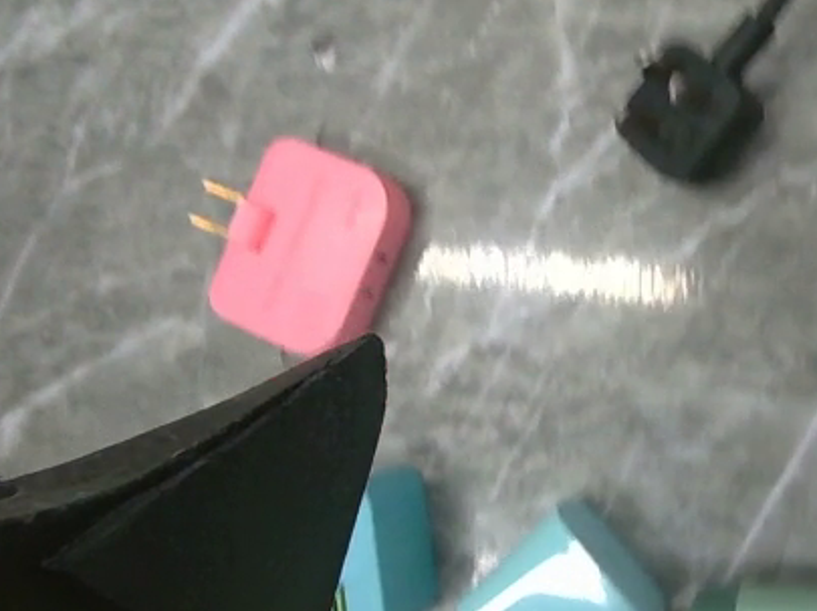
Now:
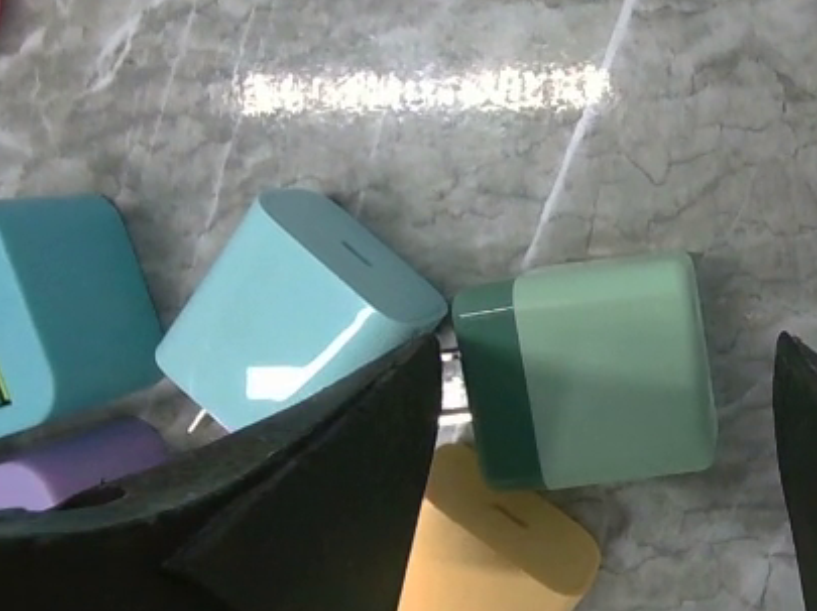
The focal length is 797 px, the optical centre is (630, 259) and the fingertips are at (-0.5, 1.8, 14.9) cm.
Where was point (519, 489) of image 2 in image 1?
out of view
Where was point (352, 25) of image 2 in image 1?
[623, 383]
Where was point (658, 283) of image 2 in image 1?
out of view
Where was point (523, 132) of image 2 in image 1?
[736, 478]
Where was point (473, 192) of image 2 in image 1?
[694, 516]
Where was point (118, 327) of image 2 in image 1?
[408, 571]
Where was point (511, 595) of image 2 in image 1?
out of view
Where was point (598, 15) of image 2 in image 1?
[802, 407]
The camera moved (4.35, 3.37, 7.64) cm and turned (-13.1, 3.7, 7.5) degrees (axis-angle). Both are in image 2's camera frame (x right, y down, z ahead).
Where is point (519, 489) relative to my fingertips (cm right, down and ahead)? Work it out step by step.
Same point in image 1: out of view, so can't triangulate
Estimated depth ≈ 15.1 cm
Right of the camera = (x − centre x) × depth ÷ focal length = (519 − 630) × 15.1 ÷ 797 = -2.1 cm
Down from the camera = (y − centre y) × depth ÷ focal length = (489 − 259) × 15.1 ÷ 797 = 4.4 cm
From the fingertips = (right, down, depth) − fingertips = (-2.1, 4.4, 15.1) − (-0.5, 1.8, 14.9) = (-1.6, 2.6, 0.2) cm
Between the fingers? maybe
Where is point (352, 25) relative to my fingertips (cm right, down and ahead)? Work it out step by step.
Same point in image 1: (623, 383)
Lens distortion: small
With the camera's turn undone = (623, 383) rotated by (13.1, -3.7, -7.5) degrees = (576, 203)
Shift in x = 576 − 352 = 224 px
Pixels from centre = 576 − 630 = -54 px
Depth = (focal length × move right − pixels from centre × move ahead) ÷ shift = (797 × 4.35 − (-54) × 7.64) ÷ 224 = (3466.95 − (-412.56)) ÷ 224 = 3879.51 ÷ 224 = 17.3 cm
Right of the camera = (x − centre x) × depth ÷ focal length = (352 − 630) × 17.3 ÷ 797 = -6.0 cm
Down from the camera = (y − centre y) × depth ÷ focal length = (25 − 259) × 17.3 ÷ 797 = -5.1 cm
From the fingertips = (right, down, depth) − fingertips = (-6.0, -5.1, 17.3) − (-0.5, 1.8, 14.9) = (-5.5, -6.9, 2.4) cm
Between the fingers? no
